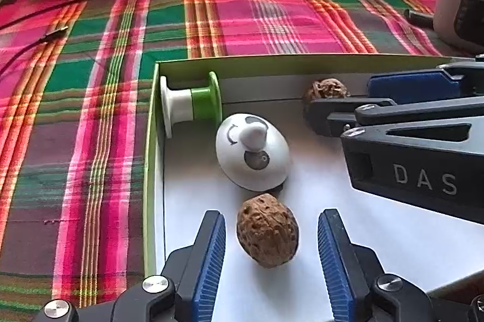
Query: How much distance separates the camera from the walnut at pixel (265,222)? (Unit: metres) Reply in plain English.
Result: The camera is 0.125m from the walnut at pixel (265,222).
Query: Planning a pinch grasp on the walnut at pixel (265,222): how wide is it? (Unit: metres) Reply in plain English.
Result: Roughly 0.024m.
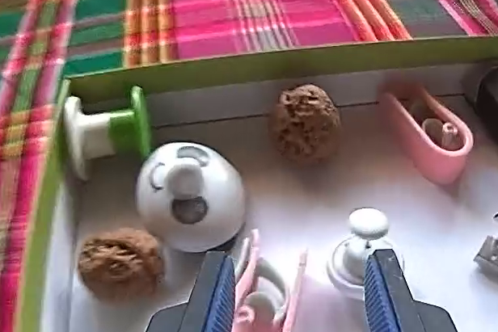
Query: How much distance separates the camera from the pink plastic clip at pixel (439,162)? (Unit: metres) Reply in plain English.
Result: The camera is 0.190m from the pink plastic clip at pixel (439,162).
Query: Planning a pinch grasp on the brown wrinkled nut at pixel (304,119): how wide is it? (Unit: metres) Reply in plain English.
Result: Roughly 0.027m.
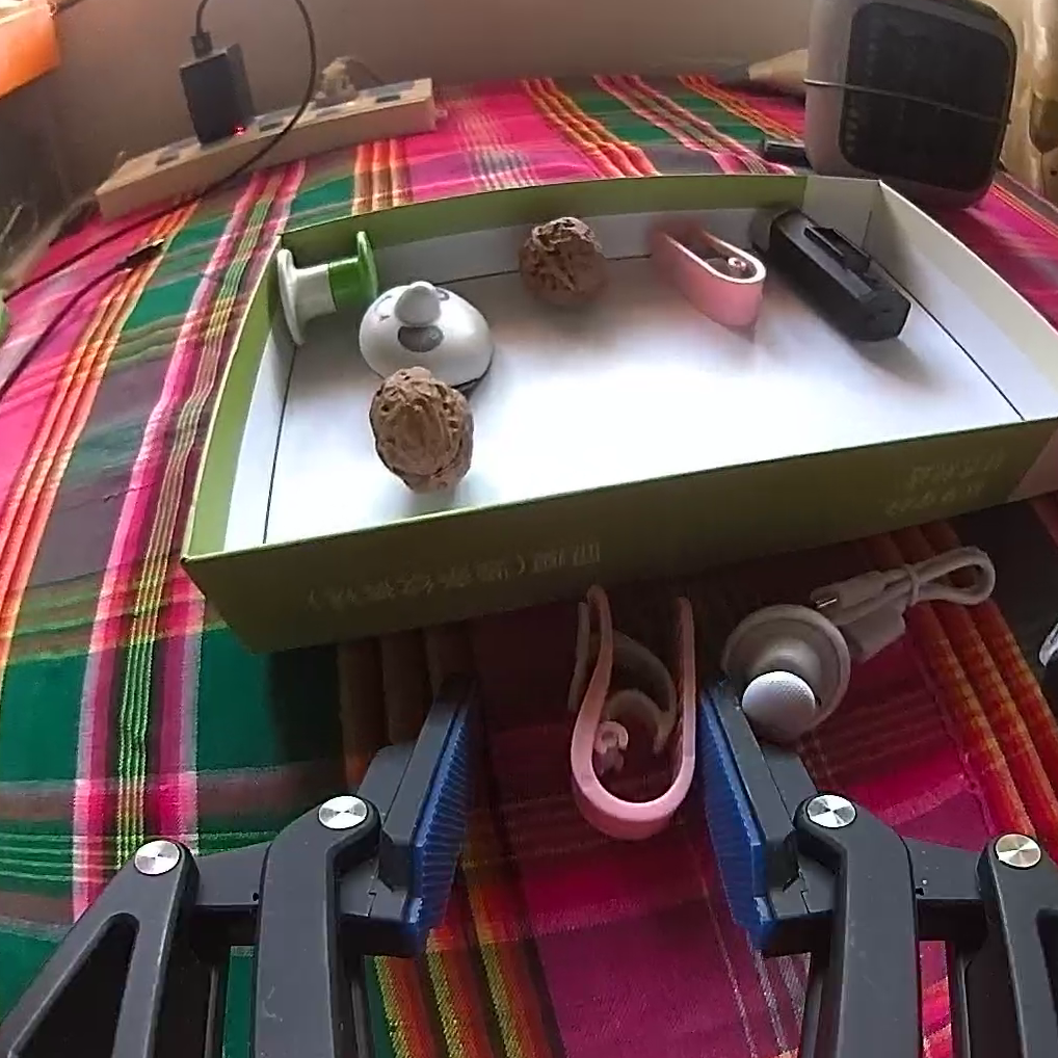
Query: How much distance separates the camera from the pink curled plastic clip at pixel (724,282)? (Unit: metres) Reply in plain English.
Result: The camera is 0.193m from the pink curled plastic clip at pixel (724,282).
